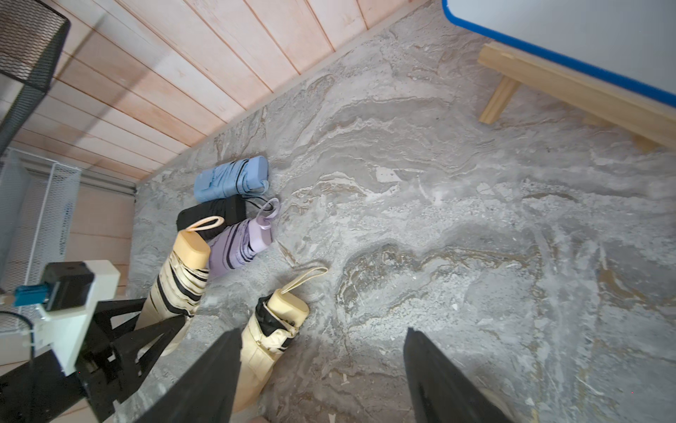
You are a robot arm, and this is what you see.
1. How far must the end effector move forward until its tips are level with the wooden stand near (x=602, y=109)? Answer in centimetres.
12.2 centimeters
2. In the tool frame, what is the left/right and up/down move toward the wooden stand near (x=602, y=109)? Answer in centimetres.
Right by 20.0 centimeters, up by 7.1 centimeters
